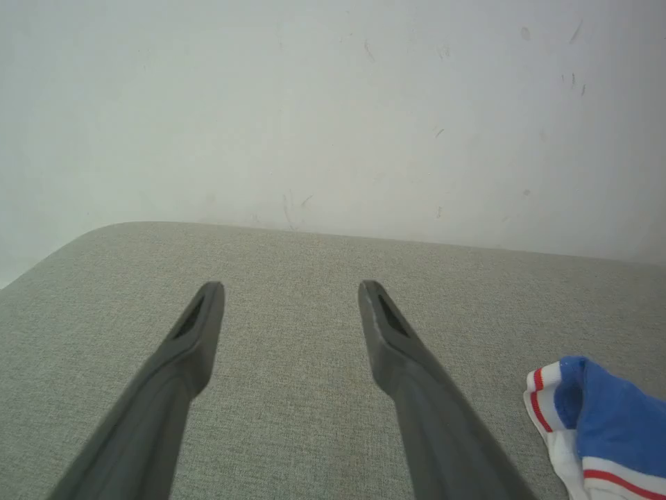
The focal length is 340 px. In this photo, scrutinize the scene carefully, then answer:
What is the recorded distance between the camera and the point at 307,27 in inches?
18.56

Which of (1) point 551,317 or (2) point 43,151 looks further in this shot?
(2) point 43,151

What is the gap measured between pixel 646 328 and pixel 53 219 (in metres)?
0.960

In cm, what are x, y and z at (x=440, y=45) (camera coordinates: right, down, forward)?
(14.8, -28.2, 47.3)

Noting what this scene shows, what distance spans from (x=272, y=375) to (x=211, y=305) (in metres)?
0.183

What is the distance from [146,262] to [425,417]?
40.4cm

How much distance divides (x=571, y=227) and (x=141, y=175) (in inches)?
30.09

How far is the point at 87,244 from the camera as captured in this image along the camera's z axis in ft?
1.425

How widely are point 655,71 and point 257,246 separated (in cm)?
58.5

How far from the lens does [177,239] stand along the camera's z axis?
1.469 ft

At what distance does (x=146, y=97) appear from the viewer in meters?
0.537

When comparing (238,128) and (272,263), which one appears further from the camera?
(238,128)

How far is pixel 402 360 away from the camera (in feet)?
0.246

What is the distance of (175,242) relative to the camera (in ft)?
1.443

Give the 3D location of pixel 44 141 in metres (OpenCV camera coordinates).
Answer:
(-0.548, -0.207, 0.591)

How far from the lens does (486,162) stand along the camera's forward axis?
552 millimetres

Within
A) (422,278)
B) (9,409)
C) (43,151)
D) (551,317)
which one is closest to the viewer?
(9,409)

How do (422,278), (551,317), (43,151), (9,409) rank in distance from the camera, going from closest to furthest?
(9,409), (551,317), (422,278), (43,151)

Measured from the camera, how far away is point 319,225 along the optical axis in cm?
63.3

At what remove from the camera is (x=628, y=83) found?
479mm

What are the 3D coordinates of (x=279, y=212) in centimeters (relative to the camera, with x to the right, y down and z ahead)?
(-9.8, -6.9, 62.8)

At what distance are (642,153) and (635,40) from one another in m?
0.163
